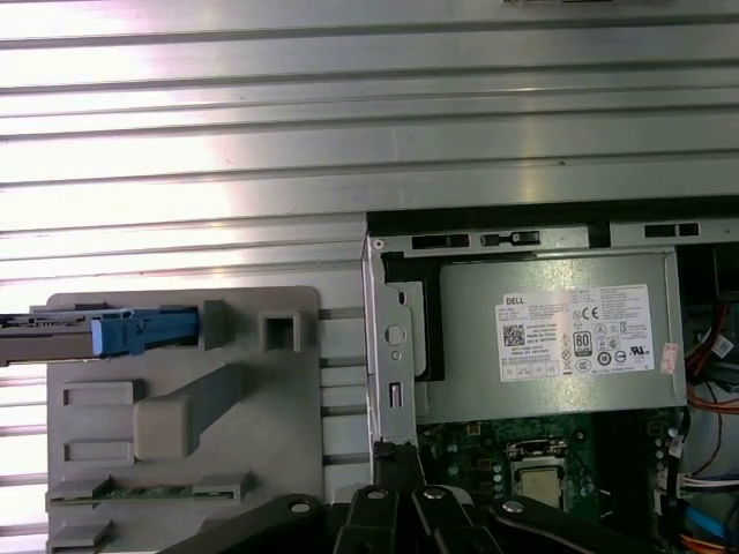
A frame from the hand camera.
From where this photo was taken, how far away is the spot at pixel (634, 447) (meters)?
Approximately 0.36 m
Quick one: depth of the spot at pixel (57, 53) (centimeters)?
Approximately 38 cm
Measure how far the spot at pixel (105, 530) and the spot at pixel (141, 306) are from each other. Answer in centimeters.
Approximately 18 cm
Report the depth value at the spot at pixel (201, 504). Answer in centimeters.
Approximately 36 cm
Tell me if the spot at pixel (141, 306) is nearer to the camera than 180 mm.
No
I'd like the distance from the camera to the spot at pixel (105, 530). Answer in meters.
Approximately 0.35 m
